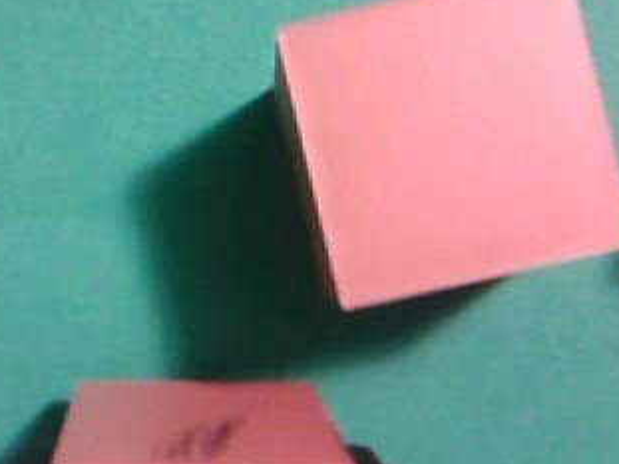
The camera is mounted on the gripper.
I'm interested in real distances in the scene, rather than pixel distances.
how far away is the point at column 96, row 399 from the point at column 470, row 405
approximately 2.0 inches
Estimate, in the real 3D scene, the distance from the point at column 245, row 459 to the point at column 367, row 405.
approximately 1.6 inches
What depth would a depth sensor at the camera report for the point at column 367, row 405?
approximately 5.2 inches
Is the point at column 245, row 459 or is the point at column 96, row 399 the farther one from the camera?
the point at column 96, row 399
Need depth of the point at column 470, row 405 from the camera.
approximately 5.3 inches
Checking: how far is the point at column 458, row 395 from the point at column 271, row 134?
approximately 1.7 inches
